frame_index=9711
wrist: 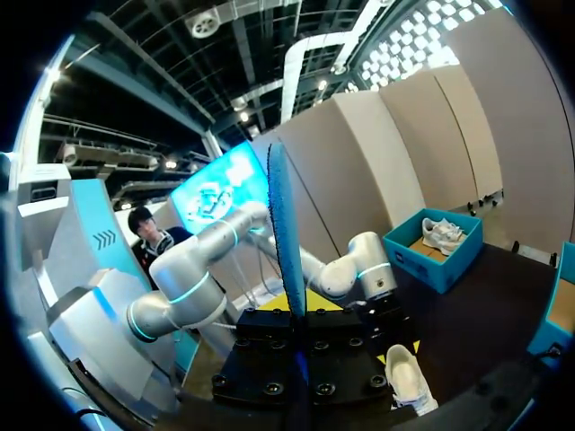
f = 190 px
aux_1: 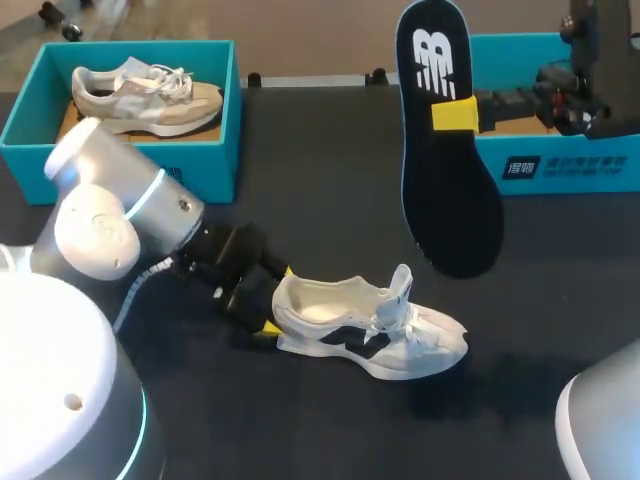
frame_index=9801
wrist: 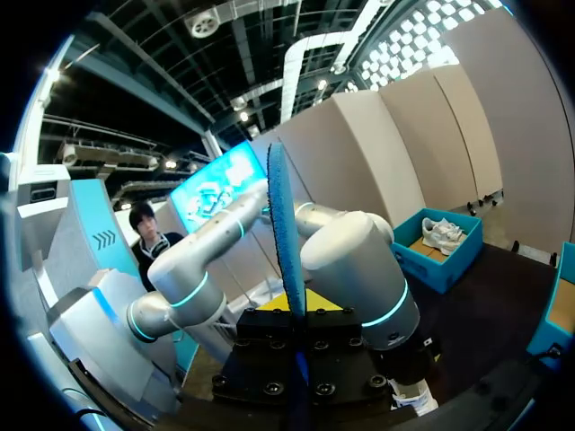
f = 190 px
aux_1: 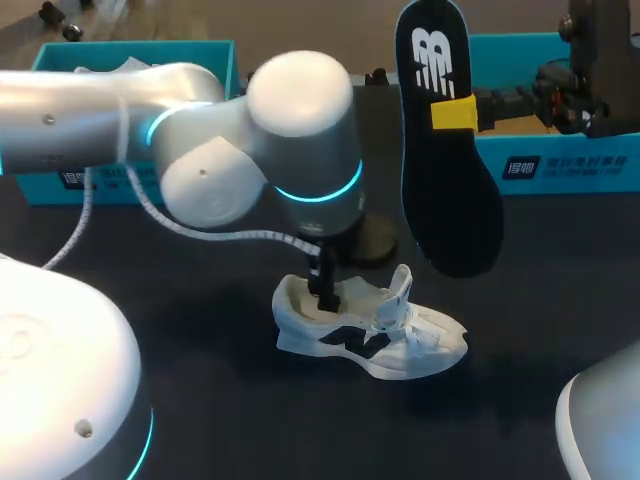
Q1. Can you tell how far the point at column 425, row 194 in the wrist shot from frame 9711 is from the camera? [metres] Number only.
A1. 2.02

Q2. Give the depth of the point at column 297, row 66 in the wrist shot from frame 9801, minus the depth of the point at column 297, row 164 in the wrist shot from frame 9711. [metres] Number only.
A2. 1.97

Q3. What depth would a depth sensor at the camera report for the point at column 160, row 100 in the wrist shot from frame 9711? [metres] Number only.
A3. 2.88

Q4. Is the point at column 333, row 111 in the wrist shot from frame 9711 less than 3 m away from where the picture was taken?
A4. yes

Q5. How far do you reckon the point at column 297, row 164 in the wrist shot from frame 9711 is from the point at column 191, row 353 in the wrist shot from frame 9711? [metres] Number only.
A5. 2.81

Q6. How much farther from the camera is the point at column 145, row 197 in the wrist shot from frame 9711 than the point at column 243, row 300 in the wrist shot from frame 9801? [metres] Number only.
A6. 3.24

